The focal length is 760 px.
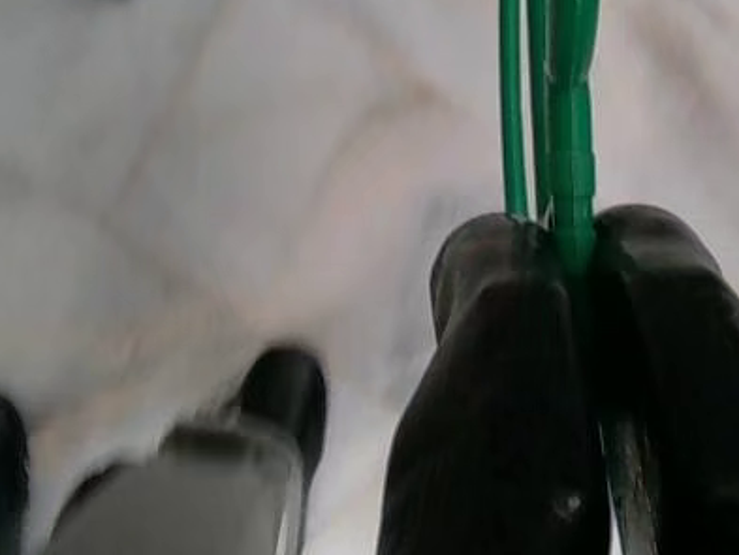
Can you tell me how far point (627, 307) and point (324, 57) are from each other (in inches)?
24.62

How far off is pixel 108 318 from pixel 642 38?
0.529m

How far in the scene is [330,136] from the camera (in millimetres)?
664

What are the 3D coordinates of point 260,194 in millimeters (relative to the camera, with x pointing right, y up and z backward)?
(-93, 72, -669)

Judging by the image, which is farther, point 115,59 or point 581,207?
point 115,59

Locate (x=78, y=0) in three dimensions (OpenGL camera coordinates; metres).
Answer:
(-0.248, 0.238, -0.663)

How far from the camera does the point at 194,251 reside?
674 mm

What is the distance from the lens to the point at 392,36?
0.658 meters

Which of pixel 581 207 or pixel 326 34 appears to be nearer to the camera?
pixel 581 207

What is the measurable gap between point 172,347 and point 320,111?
0.784 ft

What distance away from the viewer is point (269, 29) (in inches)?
26.01

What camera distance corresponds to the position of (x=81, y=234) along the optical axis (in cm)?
67.6

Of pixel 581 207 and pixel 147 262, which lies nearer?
pixel 581 207

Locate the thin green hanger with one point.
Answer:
(548,0)

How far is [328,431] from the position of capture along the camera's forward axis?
26.86 inches

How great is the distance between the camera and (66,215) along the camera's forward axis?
675mm

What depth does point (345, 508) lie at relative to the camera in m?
0.686

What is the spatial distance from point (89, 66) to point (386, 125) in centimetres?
25.8
